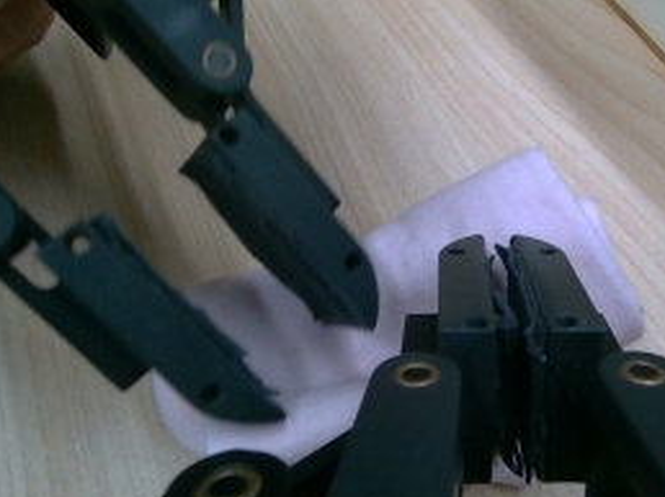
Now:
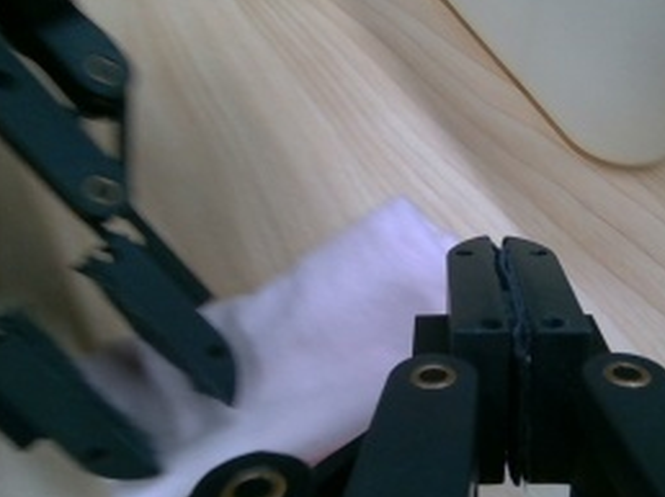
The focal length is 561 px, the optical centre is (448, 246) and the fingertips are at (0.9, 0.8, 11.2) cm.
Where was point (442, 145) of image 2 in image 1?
[539, 86]
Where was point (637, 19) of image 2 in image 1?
out of view
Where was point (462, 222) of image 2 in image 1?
[566, 172]
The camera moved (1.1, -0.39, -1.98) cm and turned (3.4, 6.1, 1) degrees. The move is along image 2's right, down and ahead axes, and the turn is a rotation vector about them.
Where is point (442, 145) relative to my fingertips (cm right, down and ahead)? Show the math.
In image 1: (539, 86)
Lens distortion: small
With the camera's turn undone = (539, 86) rotated by (-3.4, -6.1, -1) degrees = (475, 122)
Shift in x = 475 - 442 = 33 px
Pixels from centre = 475 - 448 = 27 px
Depth = (focal length * move right - pixels from centre * move ahead) / shift = (561 * 1.1 - 27 * (-1.98)) / 33 = (617.1 - (-53.46)) / 33 = 670.56 / 33 = 20.3 cm
Right of the camera = (x - centre x) * depth / focal length = (442 - 448) * 20.3 / 561 = -0.2 cm
Down from the camera = (y - centre y) * depth / focal length = (145 - 246) * 20.3 / 561 = -3.7 cm
Offset = (right, down, depth) - fingertips = (-0.2, -3.7, 20.3) - (0.9, 0.8, 11.2) = (-1.1, -4.5, 9.1) cm
Between the fingers? no
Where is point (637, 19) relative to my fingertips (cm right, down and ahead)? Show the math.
In image 1: out of view, so can't triangulate
Estimated depth ≈ 15.4 cm
Right of the camera = (x - centre x) * depth / focal length = (637 - 448) * 15.4 / 561 = 5.2 cm
Down from the camera = (y - centre y) * depth / focal length = (19 - 246) * 15.4 / 561 = -6.2 cm
Offset = (right, down, depth) - fingertips = (5.2, -6.2, 15.4) - (0.9, 0.8, 11.2) = (4.3, -7.0, 4.2) cm
Between the fingers? no
